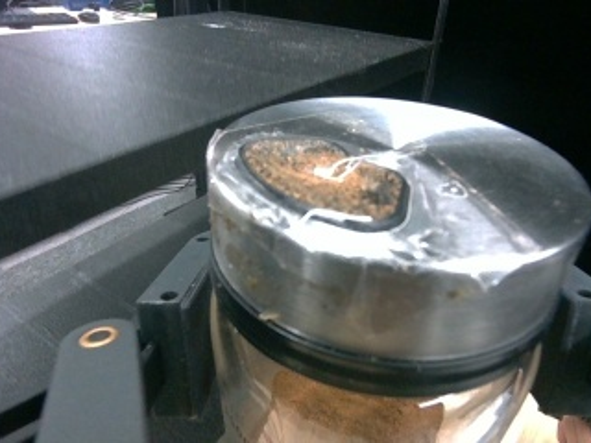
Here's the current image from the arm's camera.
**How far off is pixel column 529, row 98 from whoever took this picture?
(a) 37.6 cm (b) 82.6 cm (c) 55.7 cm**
(b)

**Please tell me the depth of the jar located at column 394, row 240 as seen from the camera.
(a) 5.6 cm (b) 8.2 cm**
(a)

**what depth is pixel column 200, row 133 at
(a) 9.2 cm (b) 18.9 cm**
(b)

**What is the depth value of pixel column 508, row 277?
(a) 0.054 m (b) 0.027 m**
(a)

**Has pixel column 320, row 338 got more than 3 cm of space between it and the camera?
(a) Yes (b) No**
(a)

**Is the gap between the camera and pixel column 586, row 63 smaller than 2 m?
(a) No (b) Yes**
(b)

